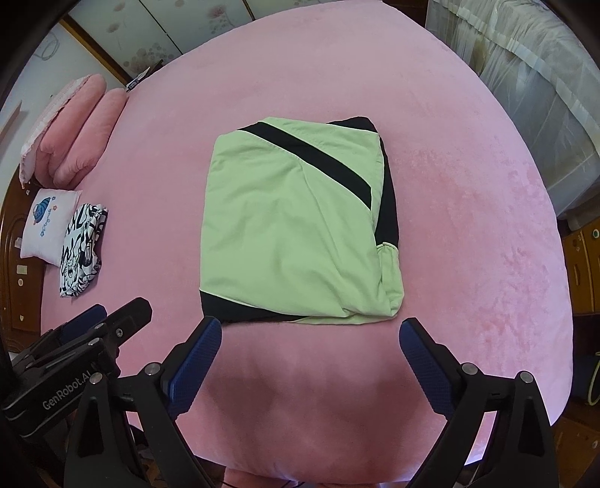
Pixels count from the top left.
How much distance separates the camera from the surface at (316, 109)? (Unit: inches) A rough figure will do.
17 inches

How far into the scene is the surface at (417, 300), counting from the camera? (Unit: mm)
305 millimetres

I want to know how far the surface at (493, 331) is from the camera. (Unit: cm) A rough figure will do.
26 centimetres

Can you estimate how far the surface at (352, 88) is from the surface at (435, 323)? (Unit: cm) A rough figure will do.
51 centimetres

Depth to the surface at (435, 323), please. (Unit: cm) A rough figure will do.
29 centimetres

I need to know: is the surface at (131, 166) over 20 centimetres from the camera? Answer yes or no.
yes

